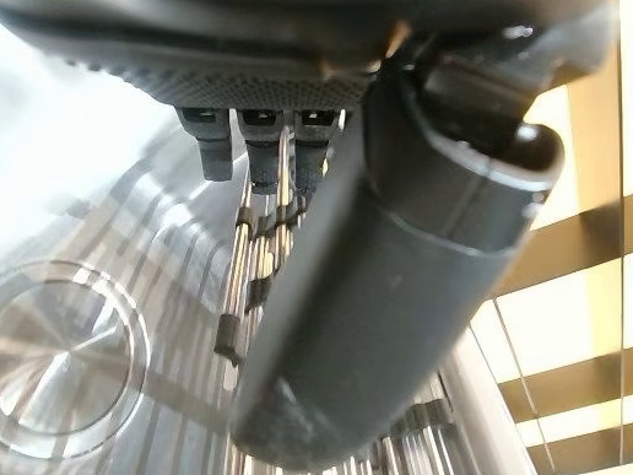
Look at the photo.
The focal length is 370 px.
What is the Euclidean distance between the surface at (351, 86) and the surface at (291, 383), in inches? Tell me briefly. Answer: roughly 2.1 inches
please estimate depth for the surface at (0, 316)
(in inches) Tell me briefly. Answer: I'd say 9.3 inches.
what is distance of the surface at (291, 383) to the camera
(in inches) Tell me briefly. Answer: Roughly 2.6 inches from the viewpoint.
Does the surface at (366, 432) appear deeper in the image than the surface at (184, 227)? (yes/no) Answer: no
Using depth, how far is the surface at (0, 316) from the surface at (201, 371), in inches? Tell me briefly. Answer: approx 7.0 inches
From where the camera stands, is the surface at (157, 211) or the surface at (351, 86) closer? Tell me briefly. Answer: It's the surface at (351, 86).
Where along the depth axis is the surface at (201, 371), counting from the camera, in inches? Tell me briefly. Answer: Maybe 14.3 inches.
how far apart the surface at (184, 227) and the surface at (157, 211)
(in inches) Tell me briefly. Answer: About 1.6 inches, straight-line.
